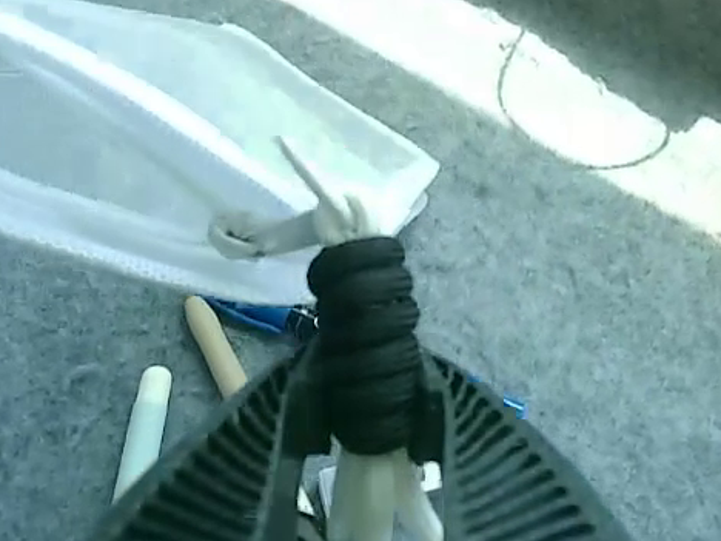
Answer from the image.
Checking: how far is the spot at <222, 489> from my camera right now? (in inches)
3.7in
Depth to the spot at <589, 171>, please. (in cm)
34.1cm
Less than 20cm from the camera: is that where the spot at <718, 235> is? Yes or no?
no
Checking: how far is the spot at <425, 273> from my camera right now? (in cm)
30.5cm
